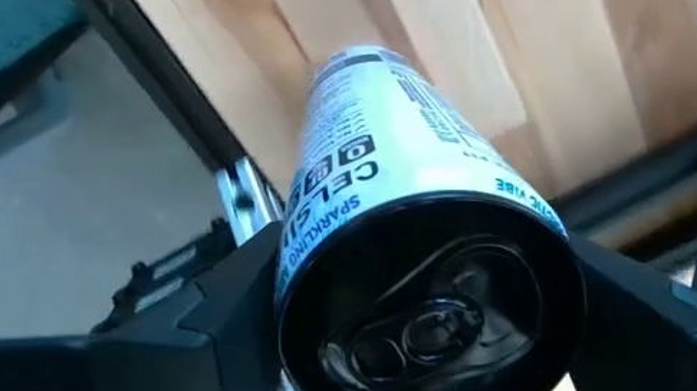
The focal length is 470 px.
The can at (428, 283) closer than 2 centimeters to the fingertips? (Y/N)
N.

